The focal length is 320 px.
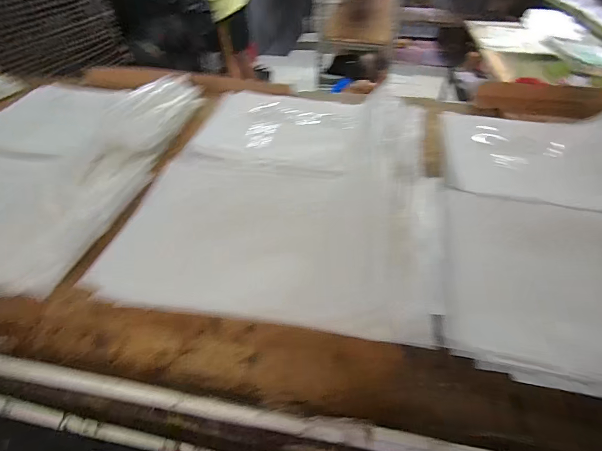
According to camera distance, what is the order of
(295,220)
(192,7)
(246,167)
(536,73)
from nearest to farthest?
(295,220) < (246,167) < (536,73) < (192,7)

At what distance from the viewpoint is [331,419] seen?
0.663 ft

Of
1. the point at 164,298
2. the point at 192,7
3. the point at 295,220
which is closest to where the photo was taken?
the point at 164,298

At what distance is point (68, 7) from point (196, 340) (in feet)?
7.890

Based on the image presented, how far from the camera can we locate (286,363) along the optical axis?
0.763ft

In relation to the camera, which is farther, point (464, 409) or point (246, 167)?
point (246, 167)

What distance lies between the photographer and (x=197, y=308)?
0.261m

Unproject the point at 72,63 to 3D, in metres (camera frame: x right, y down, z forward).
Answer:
(-1.336, -0.952, 1.851)

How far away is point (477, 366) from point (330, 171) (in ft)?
0.752

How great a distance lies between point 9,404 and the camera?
52.4 cm

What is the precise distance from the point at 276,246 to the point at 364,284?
0.089 metres

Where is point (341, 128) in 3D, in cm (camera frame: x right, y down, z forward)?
(5.3, -12.8, 42.2)

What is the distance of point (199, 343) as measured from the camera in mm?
244

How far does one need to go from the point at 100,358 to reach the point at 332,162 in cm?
28.8

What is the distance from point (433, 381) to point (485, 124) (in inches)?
14.96

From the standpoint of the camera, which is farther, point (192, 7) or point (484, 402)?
point (192, 7)

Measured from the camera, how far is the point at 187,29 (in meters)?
2.172

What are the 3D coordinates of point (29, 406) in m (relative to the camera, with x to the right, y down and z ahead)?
(-0.446, 0.297, 0.521)

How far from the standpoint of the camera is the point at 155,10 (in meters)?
1.934

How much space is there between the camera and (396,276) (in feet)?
0.855

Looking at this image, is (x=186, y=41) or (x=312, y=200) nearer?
(x=312, y=200)

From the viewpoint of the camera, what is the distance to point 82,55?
74.64 inches

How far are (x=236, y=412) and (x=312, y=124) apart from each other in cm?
36.7
